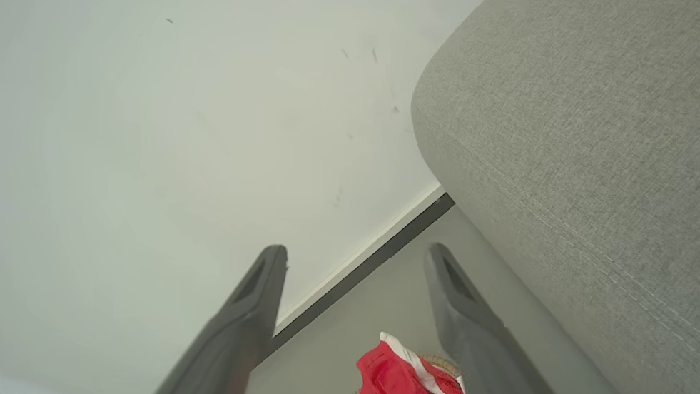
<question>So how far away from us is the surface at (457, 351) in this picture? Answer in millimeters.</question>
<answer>75mm.</answer>
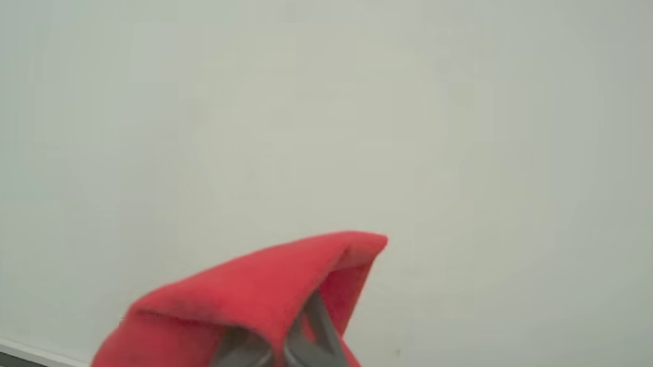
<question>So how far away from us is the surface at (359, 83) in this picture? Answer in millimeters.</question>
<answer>555mm.</answer>
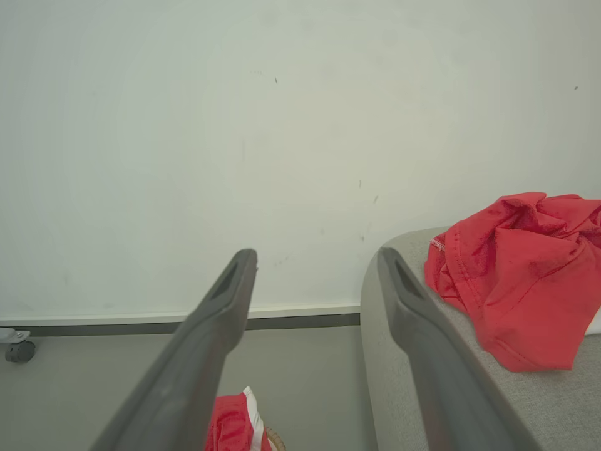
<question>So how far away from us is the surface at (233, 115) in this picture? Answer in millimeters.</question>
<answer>615mm.</answer>
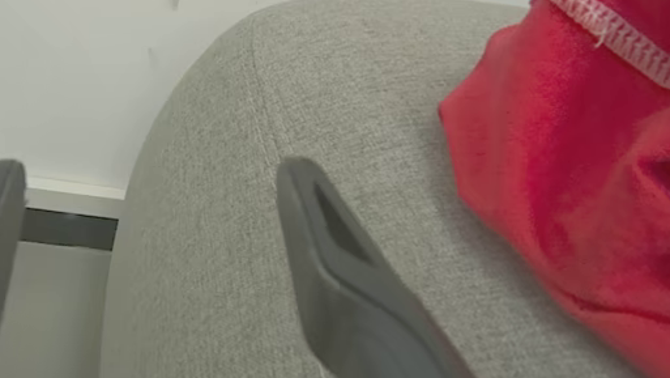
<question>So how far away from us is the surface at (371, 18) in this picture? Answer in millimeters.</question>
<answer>270mm.</answer>
